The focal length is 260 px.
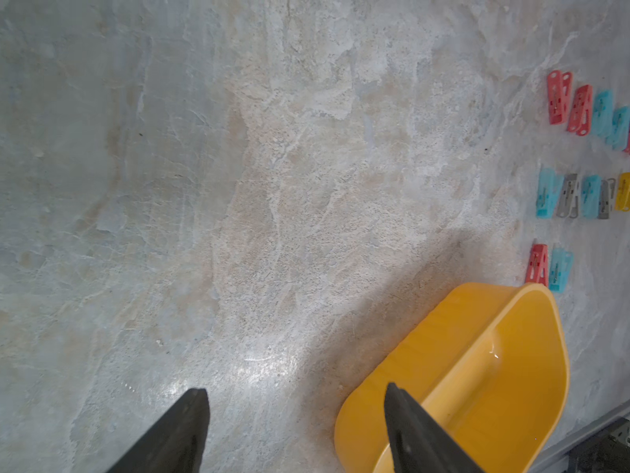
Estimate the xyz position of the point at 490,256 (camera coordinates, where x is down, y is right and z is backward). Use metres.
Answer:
(0.023, 0.201, -0.318)

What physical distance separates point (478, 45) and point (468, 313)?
24.8cm

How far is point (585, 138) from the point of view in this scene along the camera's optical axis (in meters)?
0.385

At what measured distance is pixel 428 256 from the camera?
0.273 m

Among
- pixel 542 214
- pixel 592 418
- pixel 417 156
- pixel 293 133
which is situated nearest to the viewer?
pixel 293 133

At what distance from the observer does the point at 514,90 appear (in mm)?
312

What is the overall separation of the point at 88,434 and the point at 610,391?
76.3 cm

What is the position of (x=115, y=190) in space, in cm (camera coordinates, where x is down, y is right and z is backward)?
(-2.6, -12.0, -15.4)

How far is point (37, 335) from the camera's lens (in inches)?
5.51

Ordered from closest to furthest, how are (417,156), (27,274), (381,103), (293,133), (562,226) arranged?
(27,274) < (293,133) < (381,103) < (417,156) < (562,226)

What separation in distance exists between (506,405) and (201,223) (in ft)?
1.194

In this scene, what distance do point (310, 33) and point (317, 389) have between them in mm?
264

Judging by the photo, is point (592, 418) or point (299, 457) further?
point (592, 418)

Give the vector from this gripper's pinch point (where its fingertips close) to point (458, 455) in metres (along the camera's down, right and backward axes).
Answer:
(-0.003, 0.041, 0.028)

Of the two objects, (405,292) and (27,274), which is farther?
(405,292)

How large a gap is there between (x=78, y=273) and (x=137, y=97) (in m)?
0.104

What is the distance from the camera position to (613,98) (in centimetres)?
40.9

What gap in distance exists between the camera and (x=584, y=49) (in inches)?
14.25

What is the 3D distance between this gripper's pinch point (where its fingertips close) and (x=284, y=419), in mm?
147

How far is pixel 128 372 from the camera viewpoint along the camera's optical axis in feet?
0.526

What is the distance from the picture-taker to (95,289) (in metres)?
0.151

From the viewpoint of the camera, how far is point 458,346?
0.718 feet

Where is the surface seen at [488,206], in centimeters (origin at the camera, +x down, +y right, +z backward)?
(-3.0, 19.3, -30.9)

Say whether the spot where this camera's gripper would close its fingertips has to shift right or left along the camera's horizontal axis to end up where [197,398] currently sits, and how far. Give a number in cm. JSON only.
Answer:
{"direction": "left", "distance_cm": 3.5}

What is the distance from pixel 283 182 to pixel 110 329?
145 mm

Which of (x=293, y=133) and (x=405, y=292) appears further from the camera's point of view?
(x=405, y=292)

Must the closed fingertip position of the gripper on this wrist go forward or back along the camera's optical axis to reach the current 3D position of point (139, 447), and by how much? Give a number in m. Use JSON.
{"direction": "back", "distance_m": 0.030}
